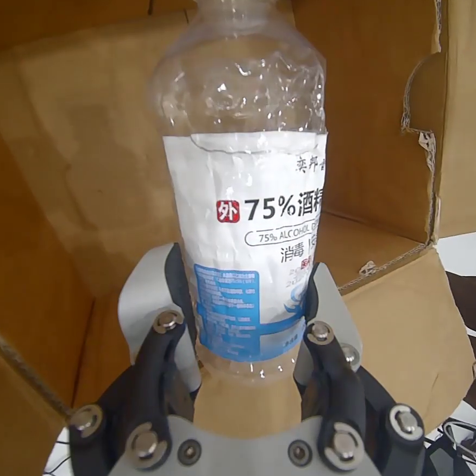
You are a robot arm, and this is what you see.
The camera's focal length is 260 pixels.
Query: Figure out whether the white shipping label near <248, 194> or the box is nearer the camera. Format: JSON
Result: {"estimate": "white shipping label"}
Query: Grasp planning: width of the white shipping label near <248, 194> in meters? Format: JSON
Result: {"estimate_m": 0.052}
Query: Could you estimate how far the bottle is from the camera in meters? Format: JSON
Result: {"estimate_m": 0.074}
